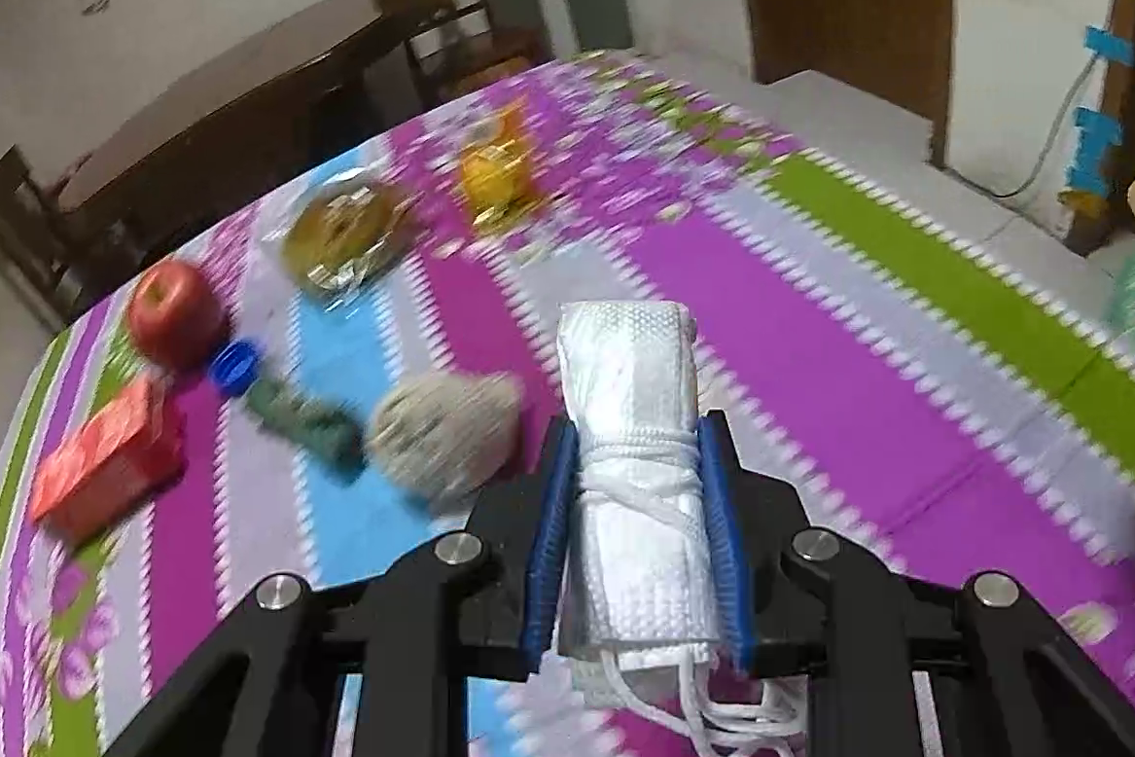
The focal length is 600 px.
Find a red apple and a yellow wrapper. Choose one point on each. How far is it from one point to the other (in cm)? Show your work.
Red apple: at (170, 311), depth ~ 30.6 cm
Yellow wrapper: at (494, 180), depth ~ 37.6 cm
Difference across the image ~ 23.2 cm
Depth difference = 37.6 - 30.6 = 7.0 cm
Distance = sqrt(difference across the image**2 + depth difference**2) = sqrt(23.2**2 + 7.0**2) = 24.2 cm
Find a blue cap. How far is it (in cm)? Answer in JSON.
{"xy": [236, 368], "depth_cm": 31.8}
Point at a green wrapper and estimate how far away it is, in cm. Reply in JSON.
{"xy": [314, 423], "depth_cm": 24.7}
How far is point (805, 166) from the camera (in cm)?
36.5
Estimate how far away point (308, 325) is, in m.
0.343
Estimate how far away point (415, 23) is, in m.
1.223
